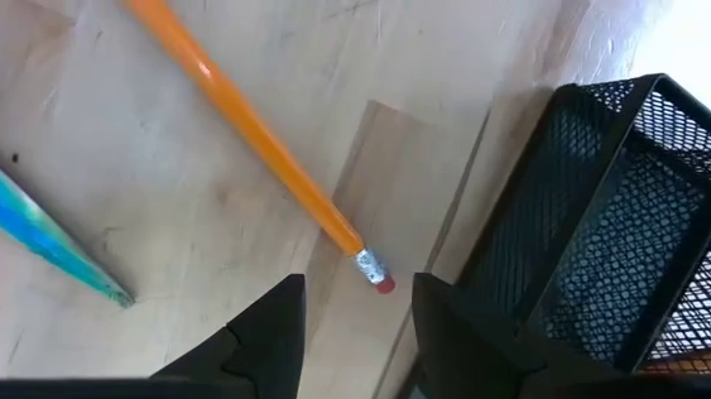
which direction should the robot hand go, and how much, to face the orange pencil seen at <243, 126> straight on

left: 3.7 centimetres / up: 4.0 centimetres

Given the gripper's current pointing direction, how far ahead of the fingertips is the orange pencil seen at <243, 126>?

3.5 centimetres

